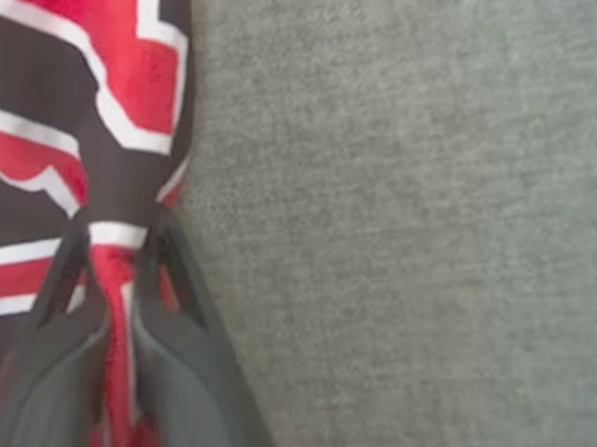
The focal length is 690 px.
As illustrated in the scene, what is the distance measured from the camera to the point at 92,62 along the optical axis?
0.094m

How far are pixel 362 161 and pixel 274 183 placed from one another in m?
0.013

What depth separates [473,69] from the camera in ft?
0.342

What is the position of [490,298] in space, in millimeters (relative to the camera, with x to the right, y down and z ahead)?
(26, 10, 104)

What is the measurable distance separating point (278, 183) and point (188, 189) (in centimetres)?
1.4

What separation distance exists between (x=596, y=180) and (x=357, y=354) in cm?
4.0

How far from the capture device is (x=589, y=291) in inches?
4.10

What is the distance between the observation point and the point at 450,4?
104mm

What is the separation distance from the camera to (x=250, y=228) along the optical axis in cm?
10.5

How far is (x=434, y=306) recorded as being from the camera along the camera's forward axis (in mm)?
105

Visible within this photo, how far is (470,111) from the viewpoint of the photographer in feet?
0.342

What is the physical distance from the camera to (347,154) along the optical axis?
10.5cm

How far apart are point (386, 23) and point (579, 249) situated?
1.60 inches

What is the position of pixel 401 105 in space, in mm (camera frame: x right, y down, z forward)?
(15, -17, 104)

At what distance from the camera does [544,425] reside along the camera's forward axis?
0.105m

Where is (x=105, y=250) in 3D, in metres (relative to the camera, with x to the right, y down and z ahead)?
(-0.025, 0.004, 0.088)

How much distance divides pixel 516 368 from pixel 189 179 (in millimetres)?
52
